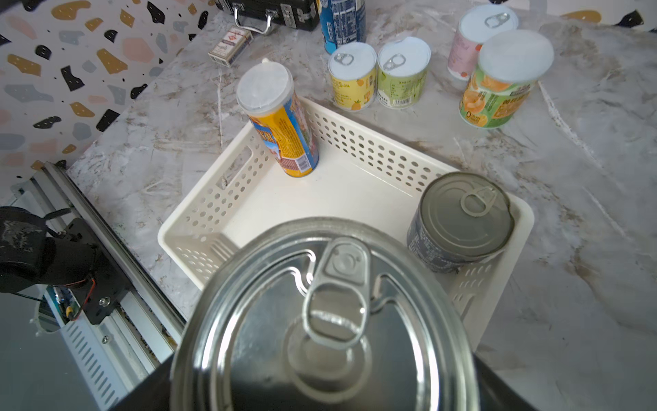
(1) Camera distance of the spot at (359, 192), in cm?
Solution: 34.1
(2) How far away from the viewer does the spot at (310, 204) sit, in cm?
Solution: 35.0
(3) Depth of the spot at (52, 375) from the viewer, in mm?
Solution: 332
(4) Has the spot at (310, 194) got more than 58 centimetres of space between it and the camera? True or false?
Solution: false
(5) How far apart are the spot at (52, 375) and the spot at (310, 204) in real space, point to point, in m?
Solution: 0.437
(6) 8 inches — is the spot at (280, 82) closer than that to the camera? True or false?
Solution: false
